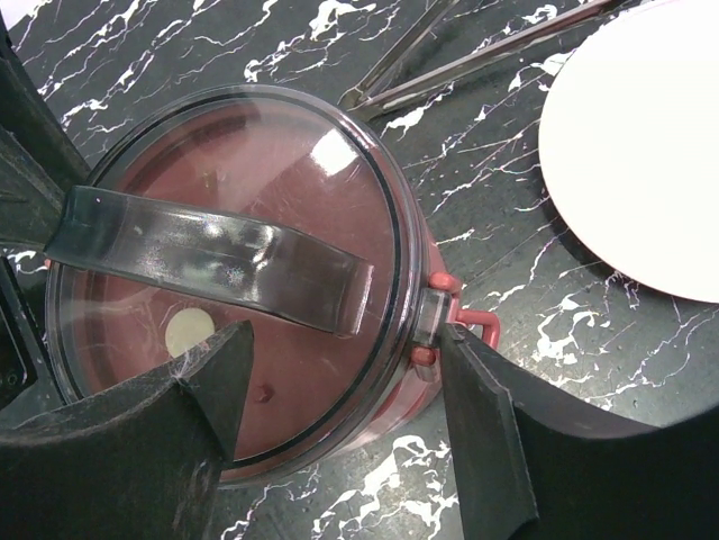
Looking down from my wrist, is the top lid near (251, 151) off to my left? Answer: Yep.
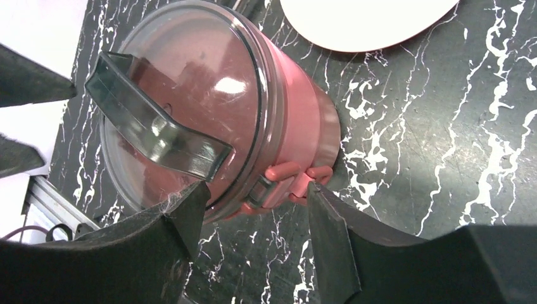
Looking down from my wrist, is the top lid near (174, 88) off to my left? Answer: Yep.
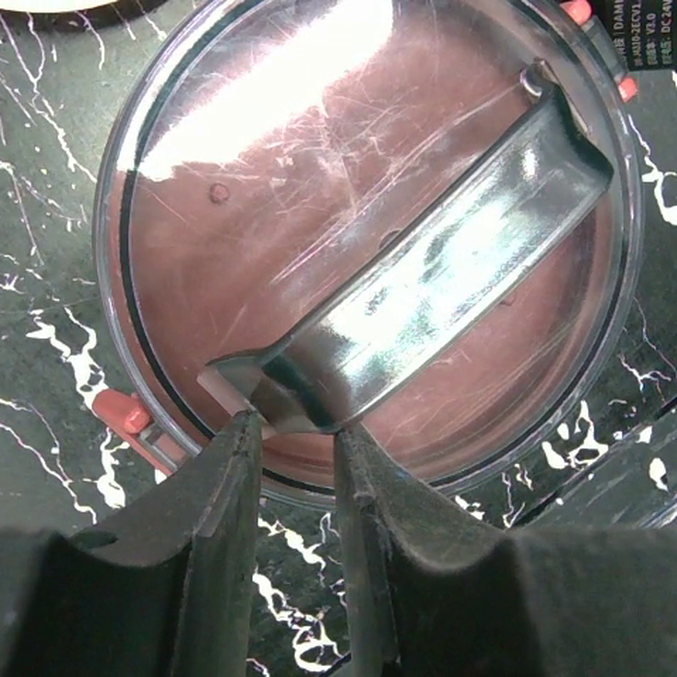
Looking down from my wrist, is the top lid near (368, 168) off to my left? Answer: Nope.
